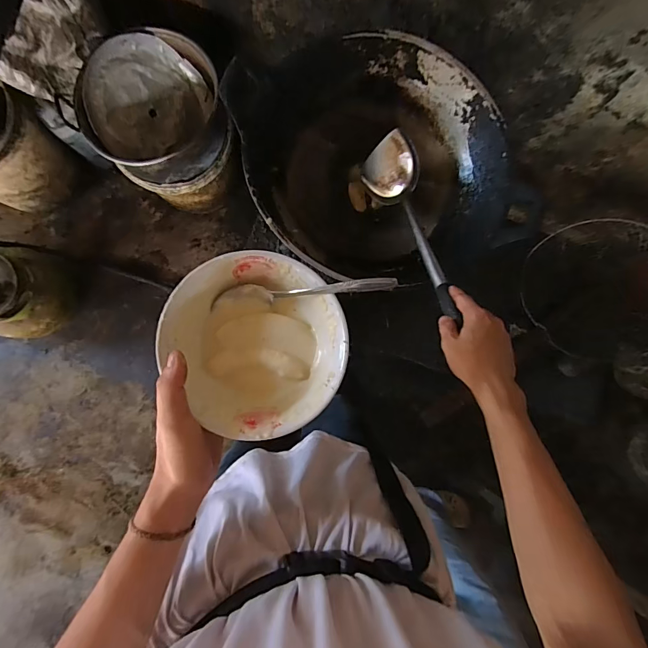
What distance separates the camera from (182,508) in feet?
1.027

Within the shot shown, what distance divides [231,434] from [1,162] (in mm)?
1268

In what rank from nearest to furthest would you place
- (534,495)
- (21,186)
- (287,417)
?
(287,417) → (534,495) → (21,186)

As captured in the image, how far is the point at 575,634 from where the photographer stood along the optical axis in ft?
1.051

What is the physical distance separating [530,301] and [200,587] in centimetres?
115.2

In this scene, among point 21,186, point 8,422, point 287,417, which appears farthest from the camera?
point 8,422

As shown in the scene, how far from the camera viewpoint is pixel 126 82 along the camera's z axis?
3.320 ft

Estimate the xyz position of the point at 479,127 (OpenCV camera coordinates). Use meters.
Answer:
(0.287, -0.364, 0.731)

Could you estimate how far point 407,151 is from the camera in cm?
69.3

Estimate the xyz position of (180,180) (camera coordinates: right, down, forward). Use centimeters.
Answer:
(-38.6, -38.6, 105.8)

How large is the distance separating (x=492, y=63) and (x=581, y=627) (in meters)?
1.048

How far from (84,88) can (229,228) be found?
617 millimetres

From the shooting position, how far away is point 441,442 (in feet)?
5.065

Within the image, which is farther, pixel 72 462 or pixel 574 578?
pixel 72 462

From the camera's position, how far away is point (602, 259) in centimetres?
101.6

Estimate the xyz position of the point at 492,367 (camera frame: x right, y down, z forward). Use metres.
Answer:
(0.181, 0.047, 0.424)

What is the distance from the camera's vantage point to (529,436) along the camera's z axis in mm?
395

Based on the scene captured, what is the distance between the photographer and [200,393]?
1.120 feet

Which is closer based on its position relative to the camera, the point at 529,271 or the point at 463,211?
the point at 463,211

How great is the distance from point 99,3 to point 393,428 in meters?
1.702

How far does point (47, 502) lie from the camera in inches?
53.66

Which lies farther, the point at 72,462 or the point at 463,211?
the point at 72,462

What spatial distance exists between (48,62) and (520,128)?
128.7 centimetres
